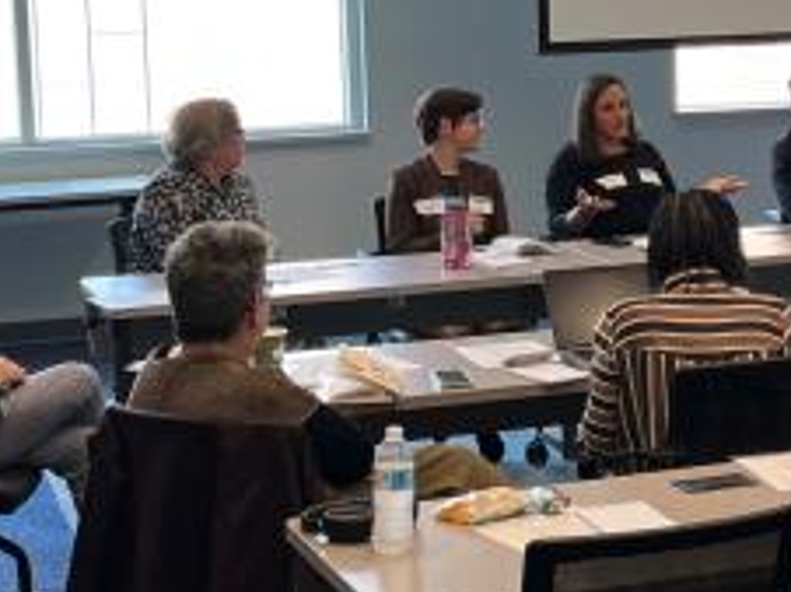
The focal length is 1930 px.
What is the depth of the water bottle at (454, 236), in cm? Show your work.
Edges: (456, 195), (456, 270)
True span ≈ 23.0 cm
Apparent span = 270 − 195 = 75 px
Distance from the camera = focal length × true span / apparent span = 1930 × 23.0 / 75 = 591.9 cm
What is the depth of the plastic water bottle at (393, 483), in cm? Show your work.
Edges: (393, 427), (393, 554)
True span ≈ 20.7 cm
Apparent span = 554 − 427 = 127 px
Distance from the camera = focal length × true span / apparent span = 1930 × 20.7 / 127 = 314.6 cm
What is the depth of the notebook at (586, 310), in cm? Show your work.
Edges: (586, 267), (586, 367)
True span ≈ 25.8 cm
Apparent span = 367 − 267 = 100 px
Distance from the camera = focal length × true span / apparent span = 1930 × 25.8 / 100 = 497.9 cm
